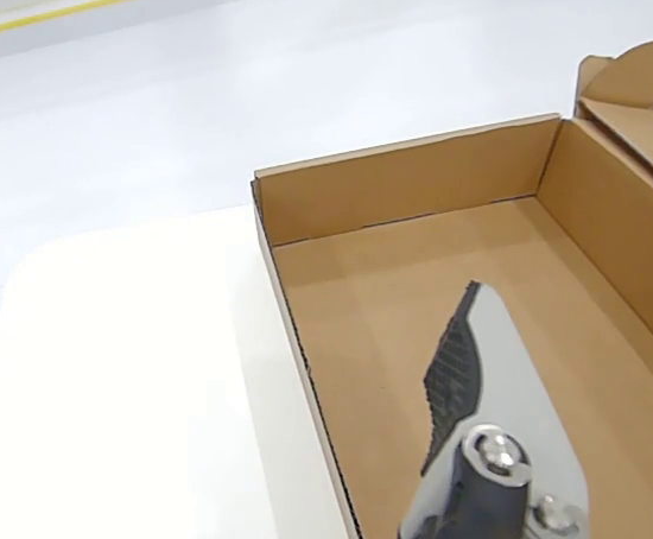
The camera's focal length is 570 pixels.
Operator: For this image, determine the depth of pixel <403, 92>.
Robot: The camera sees pixel <403, 92> at a depth of 186 centimetres.
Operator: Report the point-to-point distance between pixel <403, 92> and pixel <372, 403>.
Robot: The segment joining pixel <403, 92> and pixel <372, 403> has a length of 165 centimetres.
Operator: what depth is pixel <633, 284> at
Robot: Looking through the camera, pixel <633, 284> is about 40 centimetres away.
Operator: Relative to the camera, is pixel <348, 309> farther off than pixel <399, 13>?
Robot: no
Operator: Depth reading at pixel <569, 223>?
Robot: The z-distance from the camera to pixel <569, 223> is 44 centimetres.
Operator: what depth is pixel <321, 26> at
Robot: Pixel <321, 26> lies at roughly 218 centimetres from the camera.
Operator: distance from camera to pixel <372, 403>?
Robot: The distance from the camera to pixel <372, 403> is 34 centimetres.
